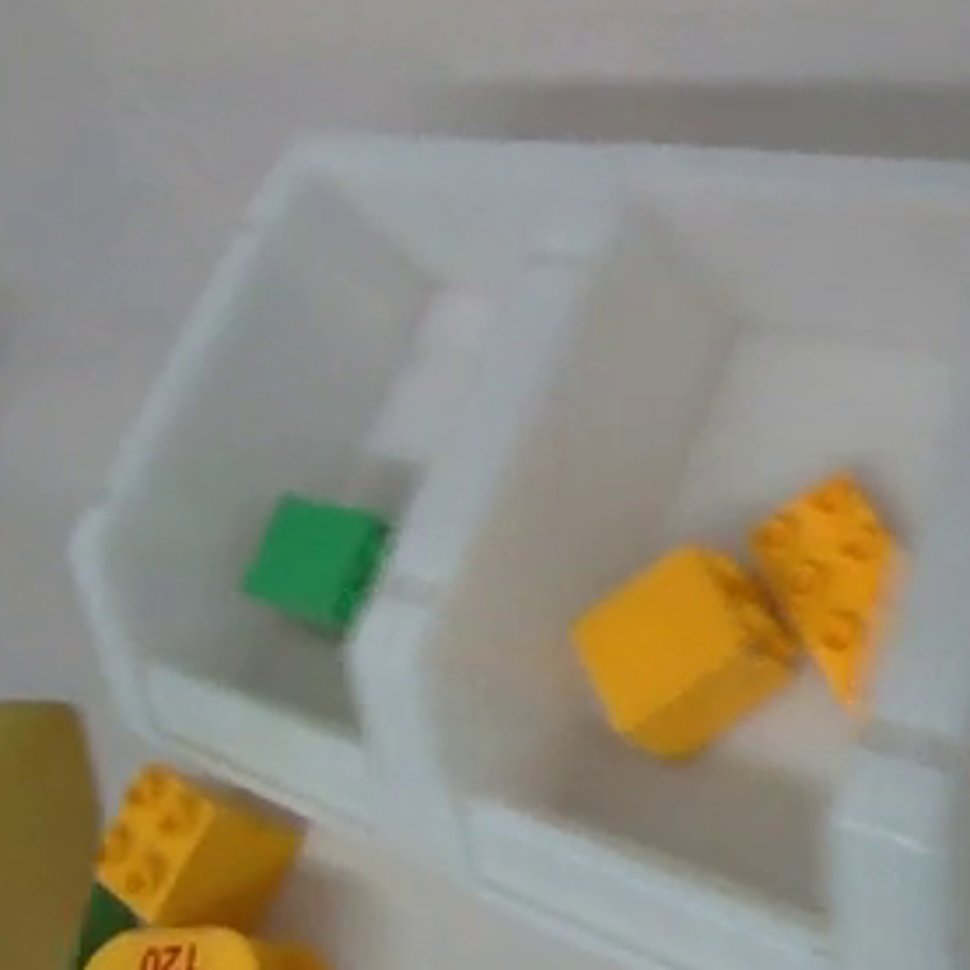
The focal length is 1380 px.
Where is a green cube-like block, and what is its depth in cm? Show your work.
Location: (316, 562)
Edges: (294, 614), (341, 504)
Apparent size = sqrt((341 - 294)**2 + (614 - 504)**2) = 120 px
Real size ~ 3.3 cm
Depth = focal length * real size / apparent size = 1380 * 3.3 / 120 = 38.0 cm
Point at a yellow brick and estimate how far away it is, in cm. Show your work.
Location: (681, 649)
Edges: (604, 708), (760, 595)
Apparent size = sqrt((760 - 604)**2 + (708 - 595)**2) = 193 px
Real size ~ 4.6 cm
Depth = focal length * real size / apparent size = 1380 * 4.6 / 193 = 32.9 cm
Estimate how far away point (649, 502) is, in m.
0.377
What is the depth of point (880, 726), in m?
0.247
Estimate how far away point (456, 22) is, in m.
0.543
